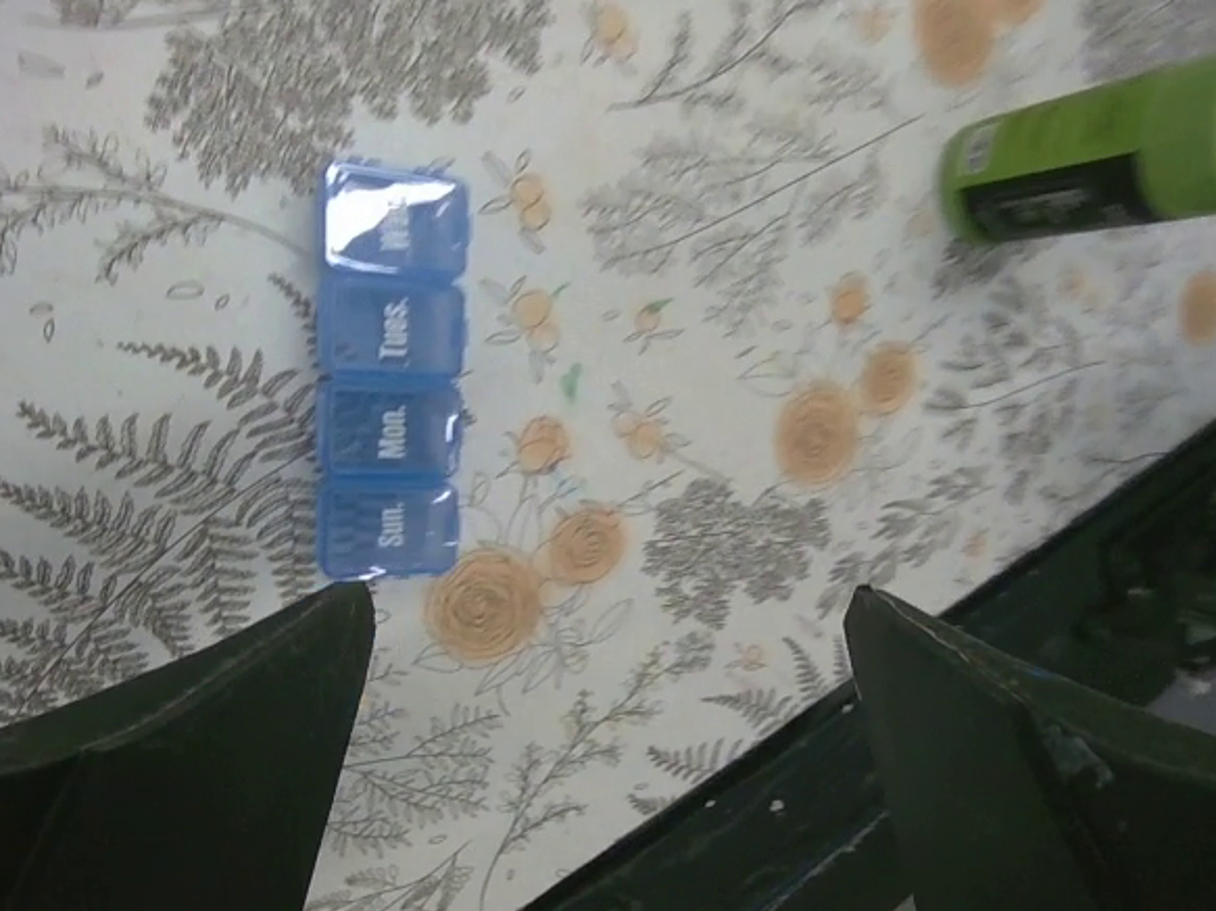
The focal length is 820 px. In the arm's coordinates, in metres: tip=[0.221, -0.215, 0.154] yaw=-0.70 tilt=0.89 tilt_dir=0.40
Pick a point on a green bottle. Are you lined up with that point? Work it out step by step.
Green bottle: pixel (1187, 140)
Spot straight below the gripper: (437, 533)
Gap right in the picture ≈ 0.205 m
Gap up in the picture ≈ 0.120 m
Picture right, in the arm's axes = (cos(yaw), sin(yaw)) = (cos(-0.70), sin(-0.70)) = (0.765, -0.644)
Picture up, in the arm's axes = (-sin(yaw), cos(yaw)) = (0.644, 0.765)
Move = gap right × picture right + gap up × picture up = 0.205 × (0.765, -0.644) + 0.120 × (0.644, 0.765) = (0.234, -0.040) m
New position = tip + move = (0.221, -0.215) + (0.234, -0.040) = (0.455, -0.255) m
Distance to move = √(0.234² + (-0.040)²) = 0.237 m
Lined up (within 0.02 m)? 0.237 ≥ 0.02, so no
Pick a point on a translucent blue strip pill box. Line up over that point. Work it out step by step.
Translucent blue strip pill box: pixel (395, 228)
Spot straight below the gripper: (437, 533)
Gap right in the picture ≈ -0.013 m
Gap up in the picture ≈ 0.084 m
Picture right, in the arm's axes = (cos(yaw), sin(yaw)) = (cos(-0.70), sin(-0.70)) = (0.765, -0.644)
Picture up, in the arm's axes = (-sin(yaw), cos(yaw)) = (0.644, 0.765)
Move = gap right × picture right + gap up × picture up = -0.013 × (0.765, -0.644) + 0.084 × (0.644, 0.765) = (0.044, 0.073) m
New position = tip + move = (0.221, -0.215) + (0.044, 0.073) = (0.265, -0.142) m
Distance to move = √(0.044² + 0.073²) = 0.085 m
Lined up before the move (within 0.02 m)? 0.085 ≥ 0.02, so no
